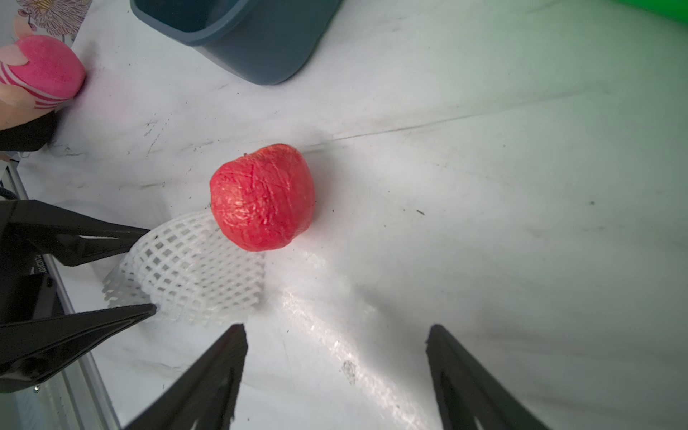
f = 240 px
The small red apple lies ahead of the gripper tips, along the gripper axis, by four centimetres.
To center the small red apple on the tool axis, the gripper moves four centimetres to the left and four centimetres up.
